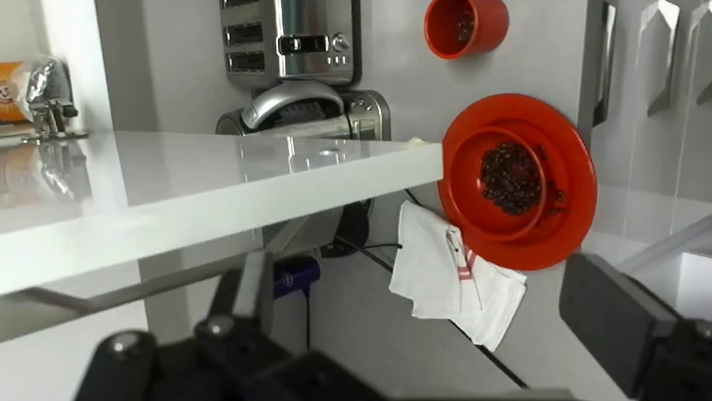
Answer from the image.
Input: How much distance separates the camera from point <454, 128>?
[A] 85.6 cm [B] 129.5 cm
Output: A
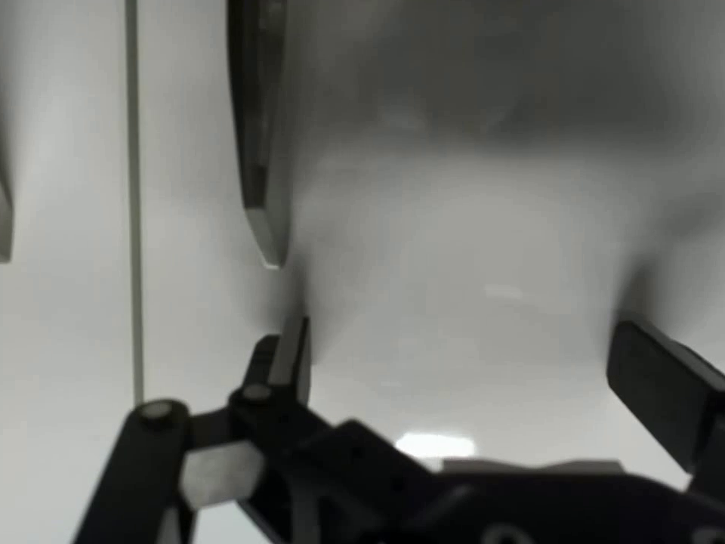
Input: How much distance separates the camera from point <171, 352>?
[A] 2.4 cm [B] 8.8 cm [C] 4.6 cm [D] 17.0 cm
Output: D
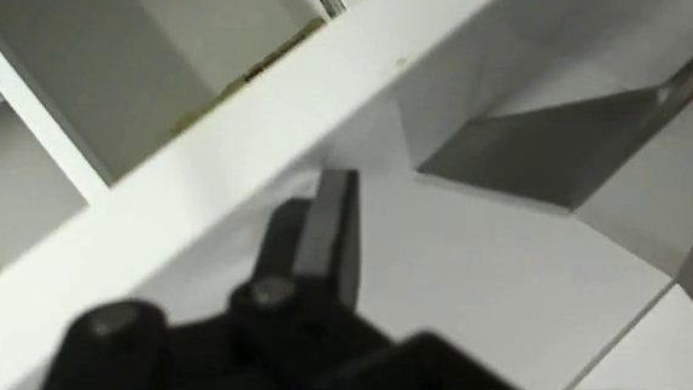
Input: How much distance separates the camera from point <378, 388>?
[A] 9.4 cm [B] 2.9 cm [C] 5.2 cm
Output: A
